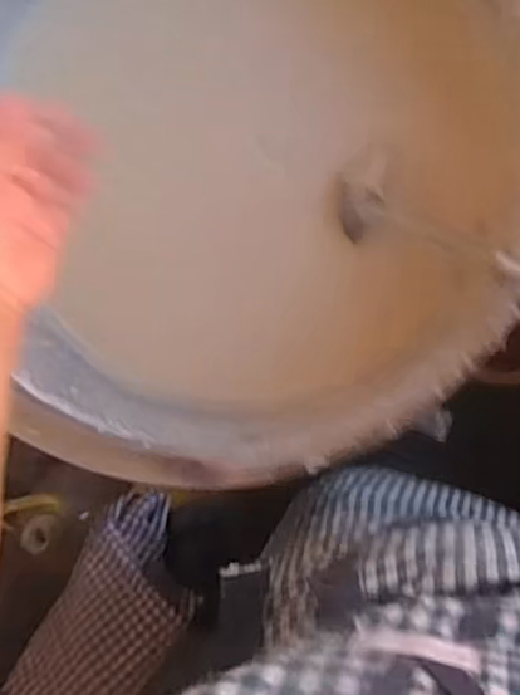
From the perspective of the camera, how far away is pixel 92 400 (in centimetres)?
66.5

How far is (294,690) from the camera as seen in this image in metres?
0.237

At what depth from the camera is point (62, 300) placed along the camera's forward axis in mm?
781

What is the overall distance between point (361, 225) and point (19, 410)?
0.308 metres

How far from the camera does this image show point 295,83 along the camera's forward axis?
2.419 ft

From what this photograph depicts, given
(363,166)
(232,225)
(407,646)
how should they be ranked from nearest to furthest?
1. (407,646)
2. (363,166)
3. (232,225)

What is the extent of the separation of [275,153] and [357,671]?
59.7cm

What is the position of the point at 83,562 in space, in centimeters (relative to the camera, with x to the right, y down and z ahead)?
(-17.9, 22.0, 86.1)

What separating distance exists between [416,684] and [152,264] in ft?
2.023

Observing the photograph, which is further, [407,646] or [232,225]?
[232,225]

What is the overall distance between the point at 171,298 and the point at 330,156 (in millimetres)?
215

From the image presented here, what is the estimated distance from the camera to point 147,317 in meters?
0.796

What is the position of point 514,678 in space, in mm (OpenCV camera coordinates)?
(81, 102, 242)

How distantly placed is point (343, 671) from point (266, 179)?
0.590 m

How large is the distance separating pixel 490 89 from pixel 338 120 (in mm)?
176

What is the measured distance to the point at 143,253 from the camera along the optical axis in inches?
31.65

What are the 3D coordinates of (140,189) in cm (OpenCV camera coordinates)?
(-11.8, -16.4, 79.2)

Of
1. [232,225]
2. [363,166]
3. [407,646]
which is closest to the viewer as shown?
[407,646]

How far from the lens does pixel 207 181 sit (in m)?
0.781

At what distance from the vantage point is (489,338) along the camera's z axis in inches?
21.53

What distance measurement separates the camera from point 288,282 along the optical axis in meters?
0.759
